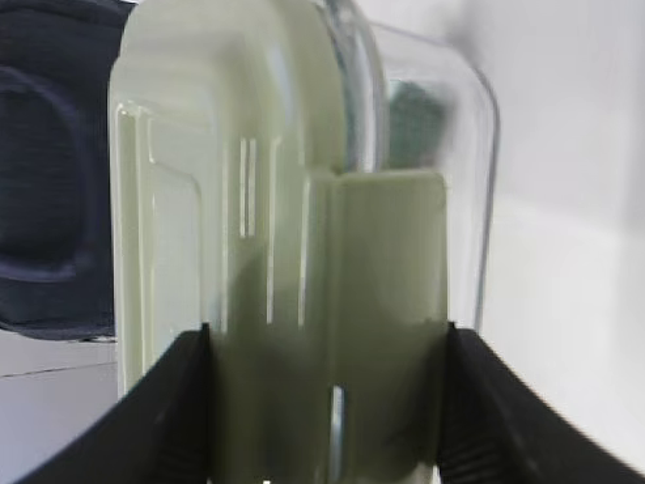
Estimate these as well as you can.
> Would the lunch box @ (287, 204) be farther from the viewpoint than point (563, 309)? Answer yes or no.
No
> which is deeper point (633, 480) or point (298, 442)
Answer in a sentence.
Point (298, 442) sits farther back.
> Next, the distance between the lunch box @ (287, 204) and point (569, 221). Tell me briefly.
Estimated: 7 inches.
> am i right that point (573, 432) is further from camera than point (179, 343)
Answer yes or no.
No
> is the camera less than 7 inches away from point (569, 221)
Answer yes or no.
No
